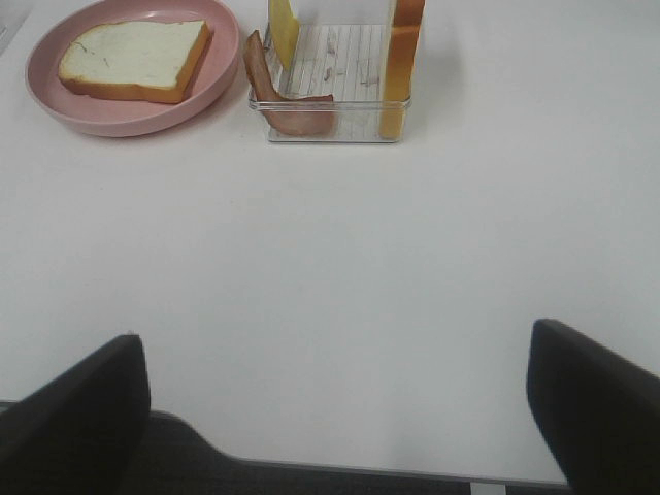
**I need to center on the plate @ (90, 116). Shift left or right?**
Left

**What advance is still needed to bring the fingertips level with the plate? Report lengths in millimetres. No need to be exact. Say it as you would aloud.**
Three hundred eighty-five millimetres

